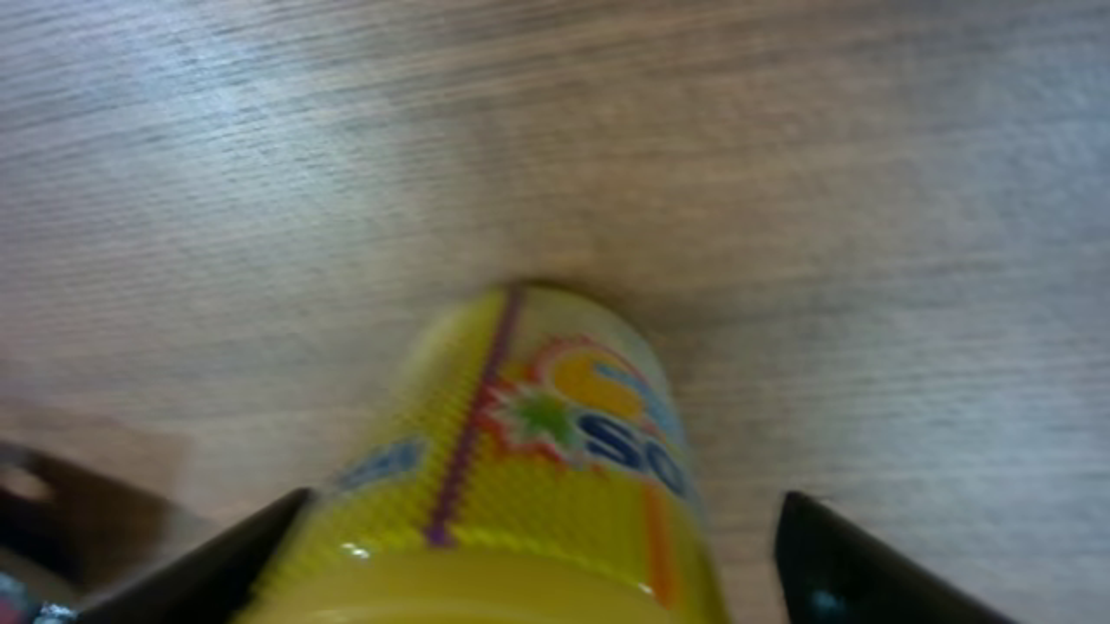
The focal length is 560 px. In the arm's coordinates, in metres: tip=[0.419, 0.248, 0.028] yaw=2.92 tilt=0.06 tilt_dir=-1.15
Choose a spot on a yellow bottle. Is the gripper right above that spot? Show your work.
Yellow bottle: pixel (507, 513)
Spot straight below the gripper: (556, 405)
Error right in the picture ≈ -0.003 m
Error up in the picture ≈ 0.027 m, after correcting for the viewing angle (in raw pixels, the point is below the landing spot)
Picture right, in the arm's axes = (cos(yaw), sin(yaw)) = (cos(2.92), sin(2.92)) = (-0.976, 0.220)
Picture up, in the arm's axes = (-sin(yaw), cos(yaw)) = (-0.220, -0.976)
Move = error right × picture right + error up × picture up = -0.003 × (-0.976, 0.220) + 0.027 × (-0.220, -0.976) = (-0.003, -0.027) m
Target = tip + move = (0.419, 0.248) + (-0.003, -0.027) = (0.416, 0.221) m
Length of the move = √((-0.003)² + (-0.027)²) = 0.027 m
Lined up (within 0.02 m)? 0.027 ≥ 0.02, so no
